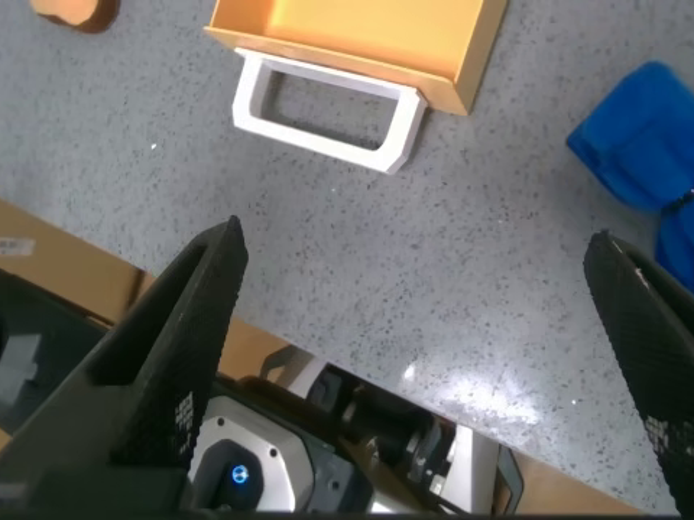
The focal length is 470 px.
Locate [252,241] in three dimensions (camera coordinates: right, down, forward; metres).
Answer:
(-0.079, -0.015, 0.401)

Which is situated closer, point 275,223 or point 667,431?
point 667,431

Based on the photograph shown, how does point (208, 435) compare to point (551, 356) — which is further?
point (208, 435)

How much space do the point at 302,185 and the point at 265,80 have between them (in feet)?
0.282

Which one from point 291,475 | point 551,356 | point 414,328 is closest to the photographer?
point 551,356

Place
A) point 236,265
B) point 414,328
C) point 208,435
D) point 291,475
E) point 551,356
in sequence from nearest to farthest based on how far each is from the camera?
point 236,265
point 551,356
point 414,328
point 291,475
point 208,435

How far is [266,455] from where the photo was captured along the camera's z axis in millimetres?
424

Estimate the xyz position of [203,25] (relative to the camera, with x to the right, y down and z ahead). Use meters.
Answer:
(-0.128, -0.211, 0.432)

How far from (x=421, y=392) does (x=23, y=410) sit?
43.1 cm

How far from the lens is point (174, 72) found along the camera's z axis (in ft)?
1.453

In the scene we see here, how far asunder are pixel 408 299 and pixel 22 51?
1.634 feet

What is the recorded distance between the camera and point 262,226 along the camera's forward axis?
398 millimetres

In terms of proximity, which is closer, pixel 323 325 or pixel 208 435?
pixel 323 325

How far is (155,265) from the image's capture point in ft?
1.448

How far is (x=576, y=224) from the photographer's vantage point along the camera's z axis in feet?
0.994

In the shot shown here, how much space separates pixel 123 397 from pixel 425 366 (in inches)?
11.38

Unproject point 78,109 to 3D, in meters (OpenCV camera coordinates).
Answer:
(-0.268, -0.151, 0.488)

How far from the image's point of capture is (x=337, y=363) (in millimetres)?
367

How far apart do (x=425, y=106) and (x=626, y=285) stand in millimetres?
256

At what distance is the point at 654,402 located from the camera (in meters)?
0.086

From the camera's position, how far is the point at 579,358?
0.298m

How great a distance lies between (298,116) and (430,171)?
0.122 metres

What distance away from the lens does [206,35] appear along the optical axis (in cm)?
43.0
